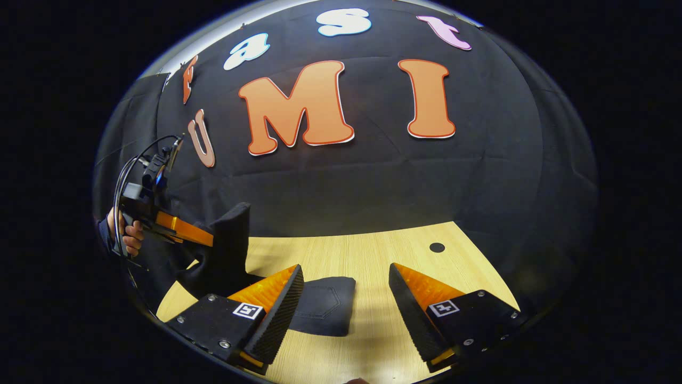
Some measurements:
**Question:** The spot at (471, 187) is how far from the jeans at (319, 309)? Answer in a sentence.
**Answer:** The direct distance between the jeans at (319, 309) and the spot at (471, 187) works out to 64.4 centimetres.

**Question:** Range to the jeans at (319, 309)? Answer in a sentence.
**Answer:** Along the camera's viewing axis, the jeans at (319, 309) are 30.1 centimetres out.

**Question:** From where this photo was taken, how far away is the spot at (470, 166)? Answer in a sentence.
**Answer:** The distance from the camera to the spot at (470, 166) is 44.9 centimetres.

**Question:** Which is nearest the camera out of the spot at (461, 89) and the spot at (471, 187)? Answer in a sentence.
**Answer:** The nearer to the camera, of the spot at (461, 89) and the spot at (471, 187), is the spot at (461, 89).

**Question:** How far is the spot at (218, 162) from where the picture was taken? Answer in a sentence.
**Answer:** The distance between the lens and the spot at (218, 162) is 53.8 centimetres.

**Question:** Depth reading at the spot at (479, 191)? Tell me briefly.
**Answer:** The depth of the spot at (479, 191) is 49.3 centimetres.

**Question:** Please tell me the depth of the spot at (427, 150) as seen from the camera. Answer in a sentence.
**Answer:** The spot at (427, 150) lies at roughly 44.1 centimetres from the camera.

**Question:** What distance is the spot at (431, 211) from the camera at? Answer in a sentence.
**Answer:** The spot at (431, 211) lies at roughly 56.1 centimetres from the camera.

